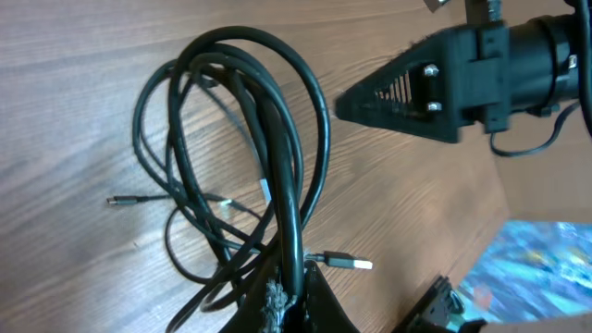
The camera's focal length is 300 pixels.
Based on this photo, what's the distance between the spot at pixel (164, 30) and the spot at pixel (81, 42)? In centimetres, please. Roughly is fine. Answer: 9
Based on this photo, what's the distance between the spot at pixel (203, 100) and the spot at pixel (256, 296)? In centimetres, please. Roughly is fine. Answer: 38
Based on this photo, what's the distance between the spot at pixel (569, 53) and the spot at pixel (41, 285)? In centimetres, please. Roughly is fine. Answer: 47
